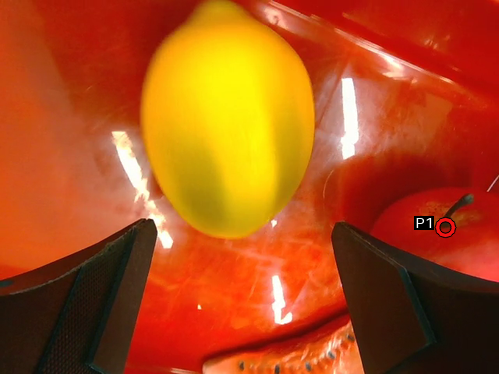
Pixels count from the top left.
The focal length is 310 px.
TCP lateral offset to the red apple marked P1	9.2 centimetres to the right
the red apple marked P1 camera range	13.8 centimetres
